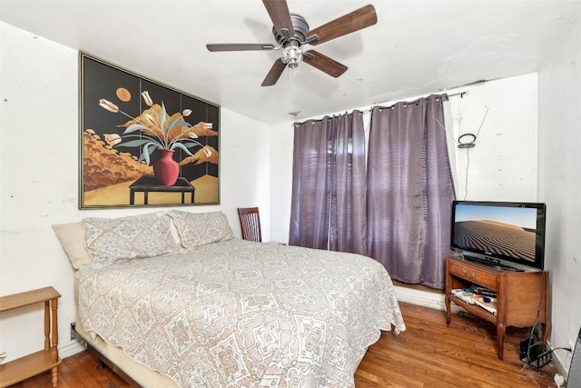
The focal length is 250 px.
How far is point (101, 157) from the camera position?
218cm

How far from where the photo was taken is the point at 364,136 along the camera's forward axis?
10.8ft

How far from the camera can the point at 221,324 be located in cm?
113

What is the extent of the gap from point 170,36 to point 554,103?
307 cm

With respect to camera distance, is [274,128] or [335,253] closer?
[335,253]

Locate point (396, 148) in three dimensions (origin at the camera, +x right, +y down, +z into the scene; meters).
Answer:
(1.29, -0.55, 3.02)

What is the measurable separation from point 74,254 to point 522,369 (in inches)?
133

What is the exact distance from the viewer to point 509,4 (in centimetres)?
156

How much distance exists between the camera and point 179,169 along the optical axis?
280 cm

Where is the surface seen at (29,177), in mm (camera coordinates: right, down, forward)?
(-1916, -120, 1819)

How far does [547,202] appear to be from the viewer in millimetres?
2092

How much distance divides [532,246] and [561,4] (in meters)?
1.65

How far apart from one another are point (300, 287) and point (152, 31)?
2.07m

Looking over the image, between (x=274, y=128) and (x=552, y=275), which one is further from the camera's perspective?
(x=274, y=128)

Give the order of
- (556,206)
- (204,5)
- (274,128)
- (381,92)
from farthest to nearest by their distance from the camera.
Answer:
1. (274,128)
2. (381,92)
3. (556,206)
4. (204,5)

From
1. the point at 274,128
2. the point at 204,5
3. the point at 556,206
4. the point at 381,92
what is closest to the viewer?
the point at 204,5

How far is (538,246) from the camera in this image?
1896mm

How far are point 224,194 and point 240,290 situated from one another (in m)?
2.17

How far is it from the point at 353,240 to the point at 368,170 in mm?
937

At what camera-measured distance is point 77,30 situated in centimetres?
181

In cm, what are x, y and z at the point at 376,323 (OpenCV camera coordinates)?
(62, 94, 180)

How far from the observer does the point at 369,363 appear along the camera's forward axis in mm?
1831

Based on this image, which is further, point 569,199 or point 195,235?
point 195,235
